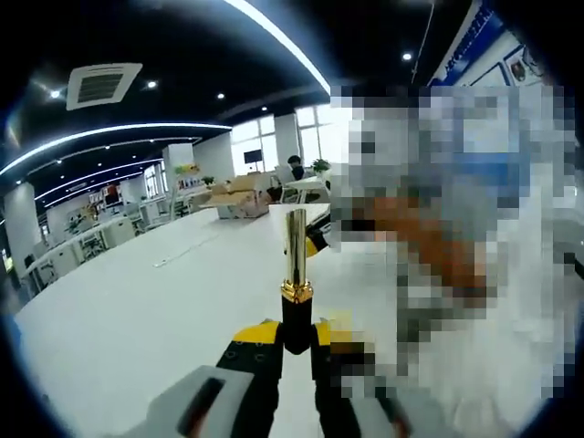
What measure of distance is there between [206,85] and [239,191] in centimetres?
344.3

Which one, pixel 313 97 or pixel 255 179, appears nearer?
pixel 255 179

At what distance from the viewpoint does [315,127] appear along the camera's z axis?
456.4 centimetres

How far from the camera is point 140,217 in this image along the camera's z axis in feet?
14.21

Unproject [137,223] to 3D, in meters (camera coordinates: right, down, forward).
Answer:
(-4.800, -0.246, 4.360)

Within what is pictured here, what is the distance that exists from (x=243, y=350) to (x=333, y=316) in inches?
8.38

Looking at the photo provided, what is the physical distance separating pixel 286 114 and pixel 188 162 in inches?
118.29

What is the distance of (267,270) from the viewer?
1.346 ft

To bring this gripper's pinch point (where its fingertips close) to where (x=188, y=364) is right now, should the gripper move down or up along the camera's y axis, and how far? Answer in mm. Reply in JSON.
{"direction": "down", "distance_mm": 123}

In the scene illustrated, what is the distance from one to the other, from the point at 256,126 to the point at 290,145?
1.32 metres

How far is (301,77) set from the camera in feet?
10.09

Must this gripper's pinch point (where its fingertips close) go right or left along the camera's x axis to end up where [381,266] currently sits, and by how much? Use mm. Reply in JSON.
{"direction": "right", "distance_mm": 177}

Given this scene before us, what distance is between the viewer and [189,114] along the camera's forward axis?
142.42 inches

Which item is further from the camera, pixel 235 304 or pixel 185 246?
pixel 185 246

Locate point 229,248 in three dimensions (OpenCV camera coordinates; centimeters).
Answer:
(-19.8, 5.2, 54.7)

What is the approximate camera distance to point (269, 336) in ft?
0.28

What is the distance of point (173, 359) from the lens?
0.18 m

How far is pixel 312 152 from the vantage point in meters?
4.82

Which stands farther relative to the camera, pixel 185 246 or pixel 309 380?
pixel 185 246

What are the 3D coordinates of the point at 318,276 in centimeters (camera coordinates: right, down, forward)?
(4.2, 8.7, 36.8)

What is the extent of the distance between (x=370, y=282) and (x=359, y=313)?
0.08 m

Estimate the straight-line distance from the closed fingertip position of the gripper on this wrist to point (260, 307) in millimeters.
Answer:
193

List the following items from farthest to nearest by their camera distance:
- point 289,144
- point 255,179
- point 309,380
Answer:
1. point 289,144
2. point 255,179
3. point 309,380

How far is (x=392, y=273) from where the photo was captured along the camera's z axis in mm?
333

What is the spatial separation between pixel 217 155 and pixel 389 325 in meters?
6.71

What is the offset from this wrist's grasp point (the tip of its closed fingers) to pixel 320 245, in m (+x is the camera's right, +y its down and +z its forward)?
(0.043, -0.026, 0.194)

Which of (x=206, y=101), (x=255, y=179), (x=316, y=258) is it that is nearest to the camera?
(x=316, y=258)
